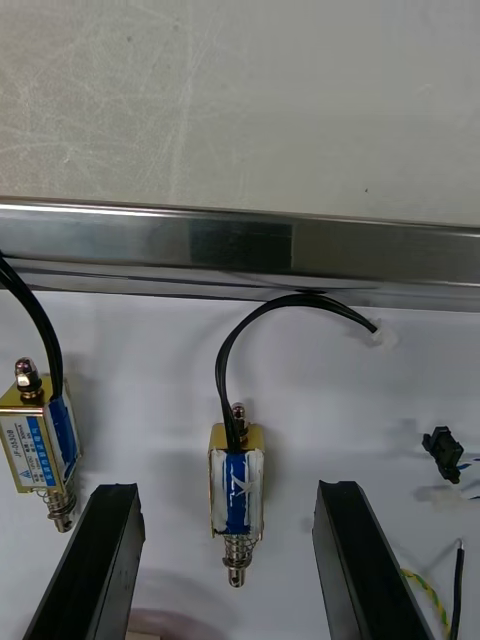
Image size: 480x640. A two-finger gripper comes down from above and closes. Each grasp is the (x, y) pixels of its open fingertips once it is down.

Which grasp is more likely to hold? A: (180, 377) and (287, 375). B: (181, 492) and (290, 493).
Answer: B

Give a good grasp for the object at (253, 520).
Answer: [[174, 489], [297, 489]]

